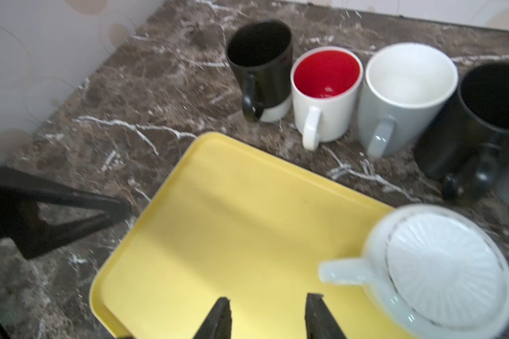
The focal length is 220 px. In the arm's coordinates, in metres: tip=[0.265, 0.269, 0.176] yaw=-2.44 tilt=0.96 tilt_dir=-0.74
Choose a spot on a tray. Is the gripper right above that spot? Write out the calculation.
Tray: pixel (235, 231)
Spot straight below the gripper: (293, 304)
Offset right in the picture ≈ -0.071 m
Offset up in the picture ≈ 0.079 m
Picture right, in the arm's axes = (cos(yaw), sin(yaw)) = (cos(-2.44), sin(-2.44)) = (-0.764, -0.645)
Picture up, in the arm's axes = (-sin(yaw), cos(yaw)) = (0.645, -0.764)
Move = offset right · picture right + offset up · picture up = -0.071 · (-0.764, -0.645) + 0.079 · (0.645, -0.764) = (0.105, -0.015) m
New position = tip + move = (0.265, 0.269) + (0.105, -0.015) = (0.370, 0.254) m
Distance to move = √(0.105² + (-0.015)²) = 0.106 m
Lined up (within 0.02 m)? 0.106 ≥ 0.02, so no
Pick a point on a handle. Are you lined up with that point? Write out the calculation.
Handle: pixel (312, 120)
Spot straight below the gripper: (293, 304)
Offset right in the picture ≈ 0.039 m
Offset up in the picture ≈ 0.179 m
Picture right, in the arm's axes = (cos(yaw), sin(yaw)) = (cos(-2.44), sin(-2.44)) = (-0.764, -0.645)
Picture up, in the arm's axes = (-sin(yaw), cos(yaw)) = (0.645, -0.764)
Move = offset right · picture right + offset up · picture up = 0.039 · (-0.764, -0.645) + 0.179 · (0.645, -0.764) = (0.086, -0.162) m
New position = tip + move = (0.265, 0.269) + (0.086, -0.162) = (0.351, 0.107) m
Distance to move = √(0.086² + (-0.162)²) = 0.183 m
Lined up (within 0.02 m)? 0.183 ≥ 0.02, so no
